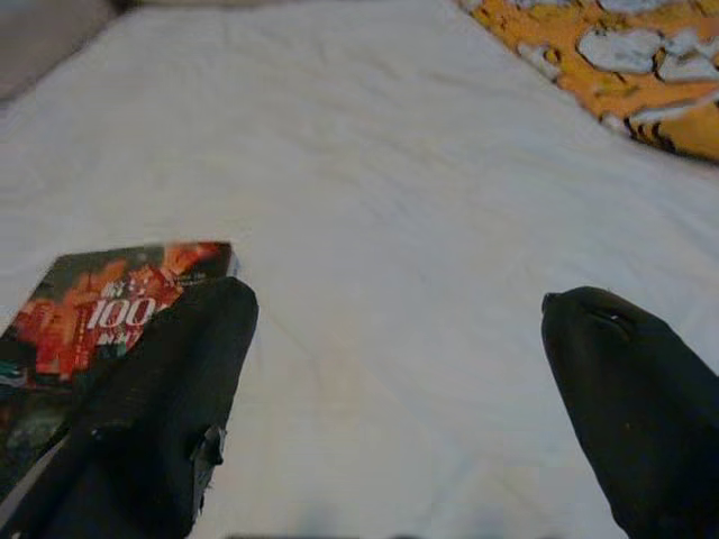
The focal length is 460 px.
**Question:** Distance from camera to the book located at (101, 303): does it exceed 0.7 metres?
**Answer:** no

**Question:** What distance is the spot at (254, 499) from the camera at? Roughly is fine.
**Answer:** around 0.24 metres

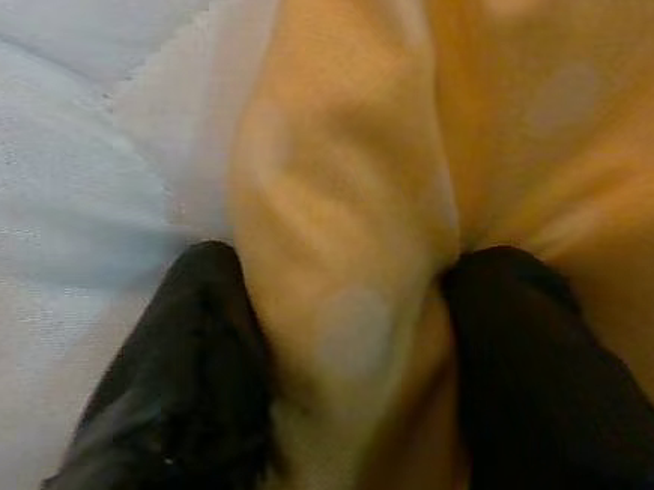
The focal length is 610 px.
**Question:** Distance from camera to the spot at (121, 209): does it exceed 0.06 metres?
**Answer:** yes

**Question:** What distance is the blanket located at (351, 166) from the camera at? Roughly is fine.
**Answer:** around 0.07 metres

